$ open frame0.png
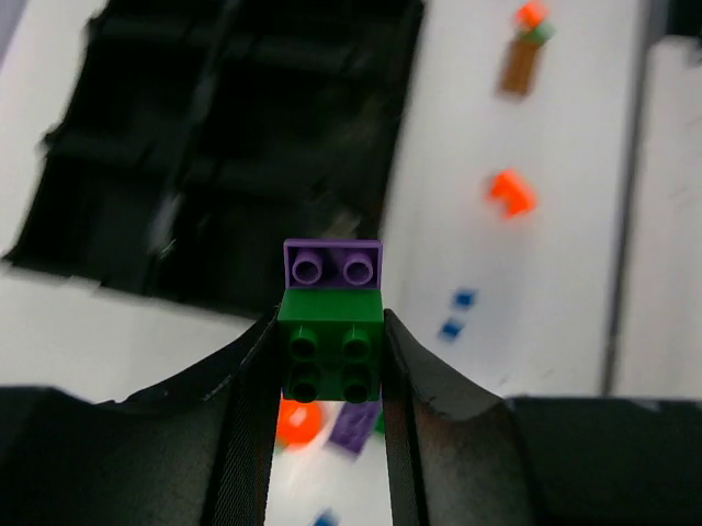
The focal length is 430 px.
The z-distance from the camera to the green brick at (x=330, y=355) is 130mm.
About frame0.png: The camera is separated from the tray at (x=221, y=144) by 439mm.
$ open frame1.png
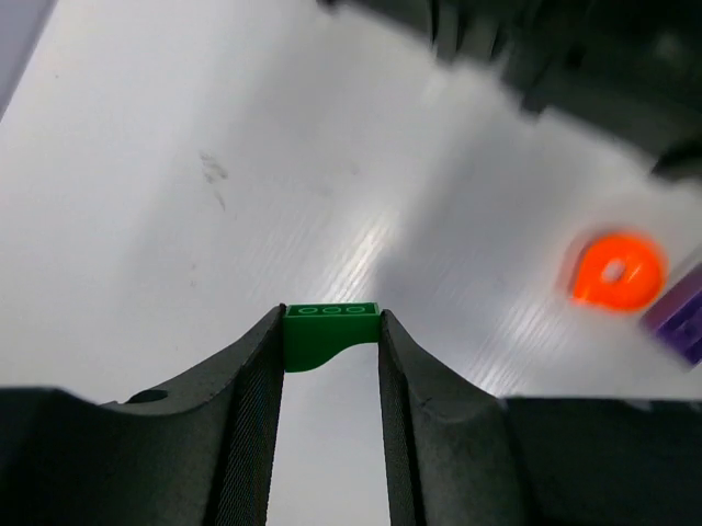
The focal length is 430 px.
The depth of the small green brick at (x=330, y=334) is 136mm.
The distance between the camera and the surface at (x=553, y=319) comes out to 272mm.
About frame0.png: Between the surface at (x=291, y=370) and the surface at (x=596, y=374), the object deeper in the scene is the surface at (x=596, y=374).
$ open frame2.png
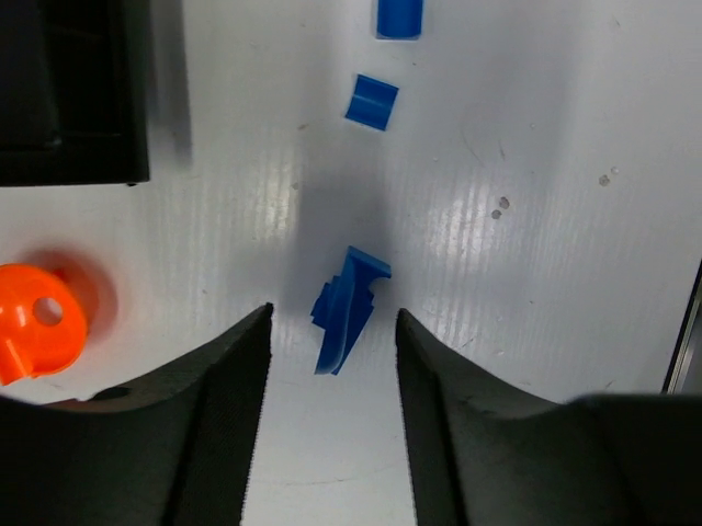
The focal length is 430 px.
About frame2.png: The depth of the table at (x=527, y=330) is 181mm.
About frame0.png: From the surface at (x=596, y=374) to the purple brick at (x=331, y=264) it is 355mm.
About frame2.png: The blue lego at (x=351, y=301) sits 166mm from the camera.
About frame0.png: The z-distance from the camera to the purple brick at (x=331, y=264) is 140mm.
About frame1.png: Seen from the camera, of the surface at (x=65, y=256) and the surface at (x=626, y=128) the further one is the surface at (x=65, y=256).
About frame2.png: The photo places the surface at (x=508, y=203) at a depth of 168mm.
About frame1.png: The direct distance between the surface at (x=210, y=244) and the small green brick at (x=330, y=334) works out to 191mm.
